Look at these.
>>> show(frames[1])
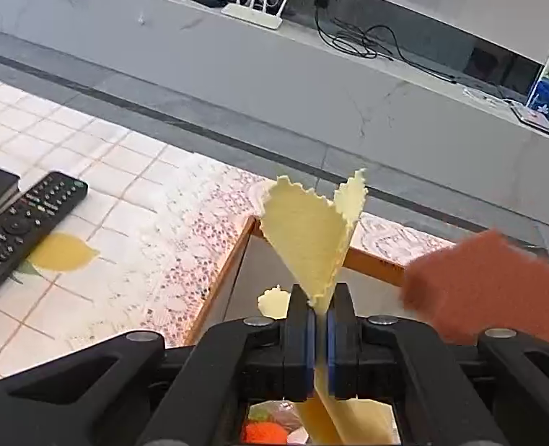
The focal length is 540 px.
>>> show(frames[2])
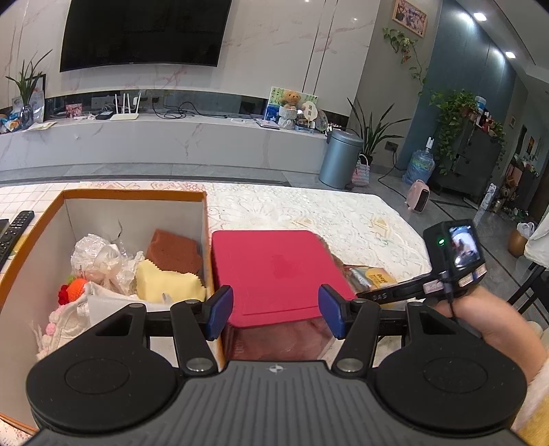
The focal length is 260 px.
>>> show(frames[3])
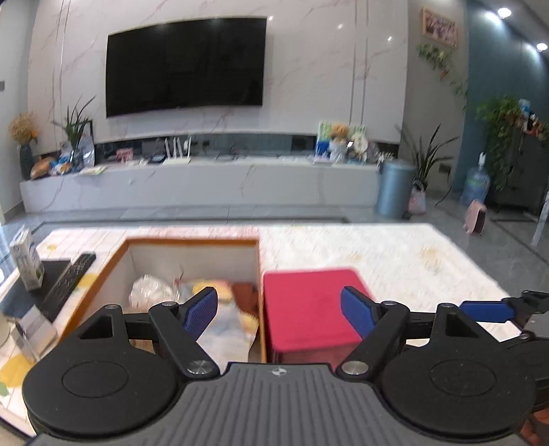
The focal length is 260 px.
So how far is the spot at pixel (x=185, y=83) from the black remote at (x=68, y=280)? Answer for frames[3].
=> approx. 62.0 in
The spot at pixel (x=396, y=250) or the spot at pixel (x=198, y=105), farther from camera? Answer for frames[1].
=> the spot at pixel (x=198, y=105)
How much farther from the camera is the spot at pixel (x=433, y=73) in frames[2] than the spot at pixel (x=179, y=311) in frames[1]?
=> 56.6 in
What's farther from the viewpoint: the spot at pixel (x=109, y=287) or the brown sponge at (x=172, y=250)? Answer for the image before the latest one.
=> the brown sponge at (x=172, y=250)
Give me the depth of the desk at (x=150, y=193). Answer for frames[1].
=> approx. 20.2 in
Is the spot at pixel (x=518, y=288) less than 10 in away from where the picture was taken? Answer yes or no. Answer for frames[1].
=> yes
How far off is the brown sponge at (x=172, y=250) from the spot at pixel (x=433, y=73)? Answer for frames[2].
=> approx. 108.8 in
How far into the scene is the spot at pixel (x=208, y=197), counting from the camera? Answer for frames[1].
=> approx. 21.3 in
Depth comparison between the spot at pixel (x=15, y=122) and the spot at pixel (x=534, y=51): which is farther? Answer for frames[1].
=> the spot at pixel (x=534, y=51)
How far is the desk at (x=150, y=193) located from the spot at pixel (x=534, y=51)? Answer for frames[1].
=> approx. 65.1 in
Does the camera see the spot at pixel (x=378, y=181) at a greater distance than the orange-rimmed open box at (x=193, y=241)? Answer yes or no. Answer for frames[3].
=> yes
